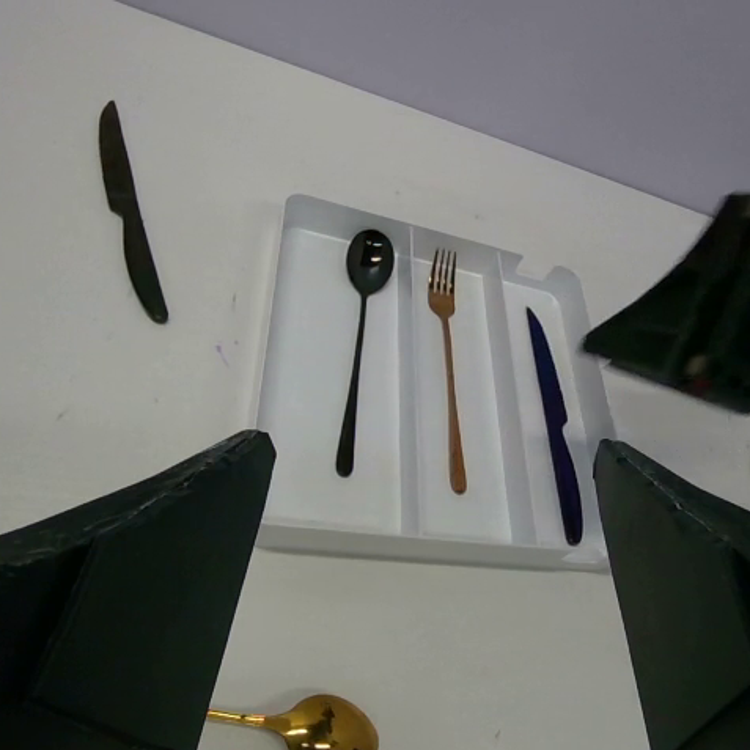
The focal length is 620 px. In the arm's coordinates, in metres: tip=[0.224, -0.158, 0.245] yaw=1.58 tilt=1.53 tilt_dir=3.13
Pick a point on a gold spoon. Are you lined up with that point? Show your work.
Gold spoon: pixel (323, 724)
Spot straight below the gripper: (247, 656)
Error right in the image: about 0.041 m
Error up in the image: about -0.030 m
Image right, in the arm's axes = (cos(yaw), sin(yaw)) = (cos(1.58), sin(1.58)) = (-0.009, 1.000)
Image up, in the arm's axes = (-sin(yaw), cos(yaw)) = (-1.000, -0.009)
Move = error right * image right + error up * image up = 0.041 * (-0.009, 1.000) + (-0.030) * (-1.000, -0.009) = (0.030, 0.041) m
Target = tip + move = (0.224, -0.158) + (0.030, 0.041) = (0.254, -0.117) m
Distance to move = sqrt(0.030^2 + 0.041^2) = 0.051 m
Lined up (within 0.02 m)? 0.051 >= 0.02, so no
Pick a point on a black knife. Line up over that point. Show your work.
Black knife: pixel (117, 172)
Spot straight below the gripper: (247, 656)
Error right in the image: about -0.159 m
Error up in the image: about 0.313 m
Image right, in the arm's axes = (cos(yaw), sin(yaw)) = (cos(1.58), sin(1.58)) = (-0.009, 1.000)
Image up, in the arm's axes = (-sin(yaw), cos(yaw)) = (-1.000, -0.009)
Move = error right * image right + error up * image up = -0.159 * (-0.009, 1.000) + 0.313 * (-1.000, -0.009) = (-0.312, -0.162) m
Target = tip + move = (0.224, -0.158) + (-0.312, -0.162) = (-0.088, -0.320) m
Distance to move = sqrt((-0.312)^2 + (-0.162)^2) = 0.352 m
Lined up to begin with (within 0.02 m)? 0.352 >= 0.02, so no
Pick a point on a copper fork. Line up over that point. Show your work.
Copper fork: pixel (445, 260)
Spot straight below the gripper: (247, 656)
Error right in the image: about 0.096 m
Error up in the image: about 0.319 m
Image right, in the arm's axes = (cos(yaw), sin(yaw)) = (cos(1.58), sin(1.58)) = (-0.009, 1.000)
Image up, in the arm's axes = (-sin(yaw), cos(yaw)) = (-1.000, -0.009)
Move = error right * image right + error up * image up = 0.096 * (-0.009, 1.000) + 0.319 * (-1.000, -0.009) = (-0.320, 0.093) m
Target = tip + move = (0.224, -0.158) + (-0.320, 0.093) = (-0.096, -0.065) m
Distance to move = sqrt((-0.320)^2 + 0.093^2) = 0.333 m
Lined up to begin with (within 0.02 m)? 0.333 >= 0.02, so no
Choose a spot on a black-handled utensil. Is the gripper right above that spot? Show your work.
Black-handled utensil: pixel (371, 252)
Spot straight below the gripper: (247, 656)
Error right in the image: about 0.030 m
Error up in the image: about 0.291 m
Image right, in the arm's axes = (cos(yaw), sin(yaw)) = (cos(1.58), sin(1.58)) = (-0.009, 1.000)
Image up, in the arm's axes = (-sin(yaw), cos(yaw)) = (-1.000, -0.009)
Move = error right * image right + error up * image up = 0.030 * (-0.009, 1.000) + 0.291 * (-1.000, -0.009) = (-0.291, 0.027) m
Target = tip + move = (0.224, -0.158) + (-0.291, 0.027) = (-0.067, -0.131) m
Distance to move = sqrt((-0.291)^2 + 0.027^2) = 0.292 m
Lined up (within 0.02 m)? 0.292 >= 0.02, so no
